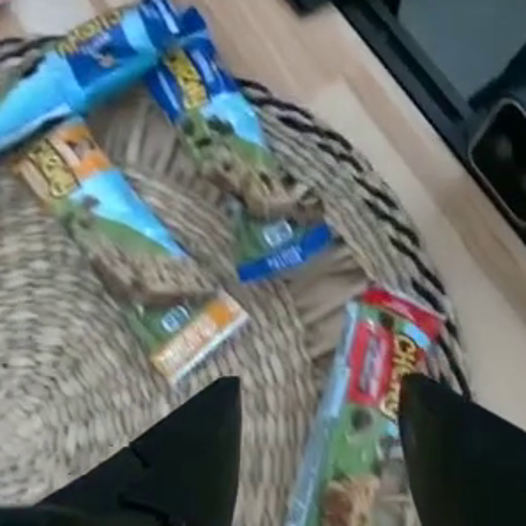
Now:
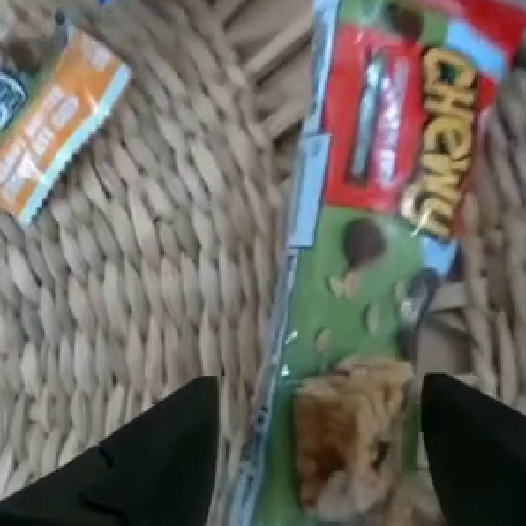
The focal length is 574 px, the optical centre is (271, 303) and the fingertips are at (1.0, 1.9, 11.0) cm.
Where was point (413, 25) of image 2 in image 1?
[390, 323]
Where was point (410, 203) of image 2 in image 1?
[383, 404]
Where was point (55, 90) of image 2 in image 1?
[205, 318]
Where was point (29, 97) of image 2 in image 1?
[191, 319]
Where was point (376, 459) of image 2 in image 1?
[360, 525]
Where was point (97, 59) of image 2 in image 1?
[231, 306]
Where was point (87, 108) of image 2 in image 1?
[220, 329]
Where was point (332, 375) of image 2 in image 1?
[342, 480]
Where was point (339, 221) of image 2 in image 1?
[351, 408]
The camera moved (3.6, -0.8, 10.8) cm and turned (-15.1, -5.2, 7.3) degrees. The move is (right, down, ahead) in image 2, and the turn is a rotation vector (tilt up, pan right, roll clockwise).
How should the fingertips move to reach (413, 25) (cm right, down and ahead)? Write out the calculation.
In image 1: (390, 323)
Lens distortion: small
Corrected for the turn = (390, 323) rotated by (15.1, 5.2, -7.3) degrees = (442, 148)
Shift in y = 148 - 25 = 123 px
Pixels from centre = 148 - 303 = -155 px
Depth = (focal length × move down - pixels from centre × move ahead) / shift = (574 × (-0.8) - (-155) × 10.8) / 123 = (-459.2 - (-1674)) / 123 = 1214.8 / 123 = 9.9 cm
Right of the camera = (x - centre x) × depth / focal length = (413 - 271) × 9.9 / 574 = 2.4 cm
Down from the camera = (y - centre y) × depth / focal length = (25 - 303) × 9.9 / 574 = -4.8 cm
From the fingertips = (right, down, depth) - fingertips = (2.4, -4.8, 9.9) - (1.0, 1.9, 11.0) = (1.4, -6.7, -1.1) cm
Between the fingers? no
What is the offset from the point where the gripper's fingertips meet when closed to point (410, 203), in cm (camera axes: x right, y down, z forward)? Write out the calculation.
In image 1: (383, 404)
Lens distortion: small, but the shift is too small to rely on once the turn is undone
Depth by eye ≈ 9.0 cm
Right of the camera = (x - centre x) × depth / focal length = (410 - 271) × 9.0 / 574 = 2.2 cm
Down from the camera = (y - centre y) × depth / focal length = (203 - 303) × 9.0 / 574 = -1.6 cm
From the fingertips = (right, down, depth) - fingertips = (2.2, -1.6, 9.0) - (1.0, 1.9, 11.0) = (1.2, -3.5, -2.0) cm
Between the fingers? no
